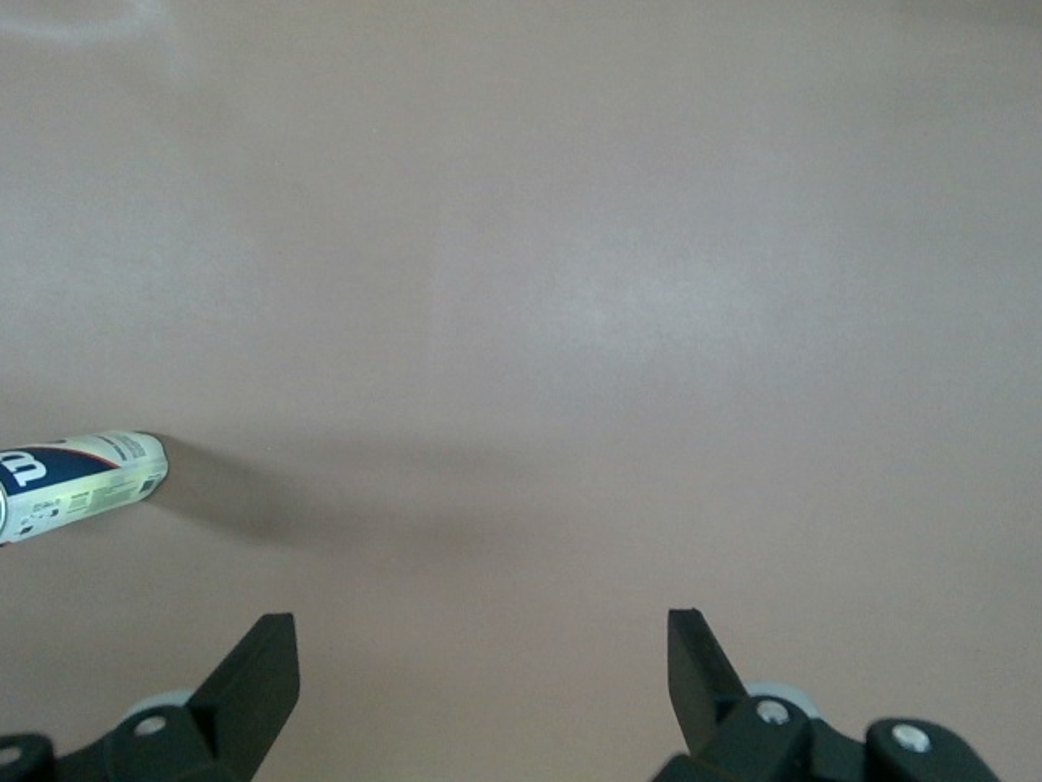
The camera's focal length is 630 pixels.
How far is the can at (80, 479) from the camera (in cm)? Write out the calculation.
Actual span ≈ 7.1 cm
Edges: (73, 439), (87, 517)
Span in the image = √((87 - 73)² + (517 - 439)²) = 79 px
Depth = focal length · actual span / span in the image = 630 · 7.1 / 79 = 56.6 cm
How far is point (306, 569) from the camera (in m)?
0.655
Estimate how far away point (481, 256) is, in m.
0.632
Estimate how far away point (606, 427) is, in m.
0.636
